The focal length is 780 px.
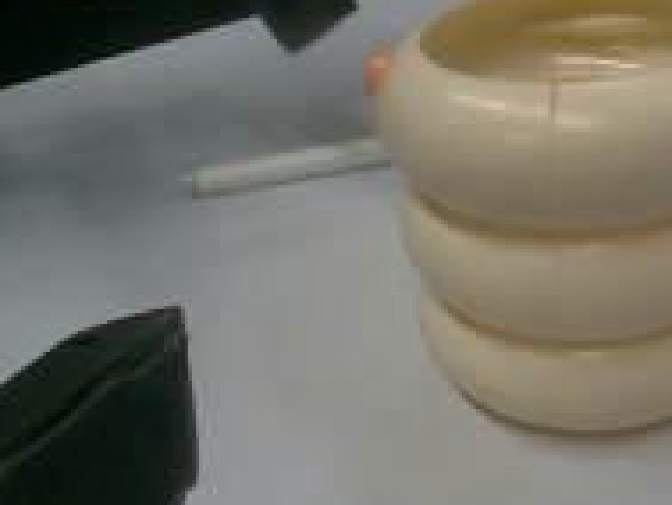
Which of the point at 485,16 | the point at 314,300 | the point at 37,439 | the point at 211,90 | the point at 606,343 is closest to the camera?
the point at 37,439

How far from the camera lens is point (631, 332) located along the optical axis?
177 mm

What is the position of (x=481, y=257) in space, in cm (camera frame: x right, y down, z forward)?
(3.5, 0.1, 18.3)

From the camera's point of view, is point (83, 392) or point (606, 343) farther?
point (606, 343)

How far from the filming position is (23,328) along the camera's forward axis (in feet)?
1.031

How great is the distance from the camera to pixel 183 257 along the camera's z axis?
332 millimetres

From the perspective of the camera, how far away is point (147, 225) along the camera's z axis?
1.187ft

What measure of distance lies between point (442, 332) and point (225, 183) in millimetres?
179

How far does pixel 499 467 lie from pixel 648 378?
47 mm

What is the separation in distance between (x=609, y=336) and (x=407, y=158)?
6.5cm

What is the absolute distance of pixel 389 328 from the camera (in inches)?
10.32

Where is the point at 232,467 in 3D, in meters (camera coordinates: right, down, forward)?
(-0.028, 0.061, 0.226)

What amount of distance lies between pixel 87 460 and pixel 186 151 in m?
0.362

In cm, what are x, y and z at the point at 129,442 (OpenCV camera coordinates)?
(-1.9, 1.8, 7.7)

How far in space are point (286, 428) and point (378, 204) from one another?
5.02 inches

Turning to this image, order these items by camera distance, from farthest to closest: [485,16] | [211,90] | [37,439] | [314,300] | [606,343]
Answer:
[211,90] > [314,300] > [485,16] > [606,343] > [37,439]

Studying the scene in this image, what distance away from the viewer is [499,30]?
0.710 feet

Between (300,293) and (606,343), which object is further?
(300,293)

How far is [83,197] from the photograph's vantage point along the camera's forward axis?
40.1 cm

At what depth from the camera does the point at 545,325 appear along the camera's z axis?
0.182 m

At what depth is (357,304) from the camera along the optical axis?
27.8cm

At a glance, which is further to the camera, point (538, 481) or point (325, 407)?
point (325, 407)

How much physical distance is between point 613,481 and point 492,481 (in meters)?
0.032
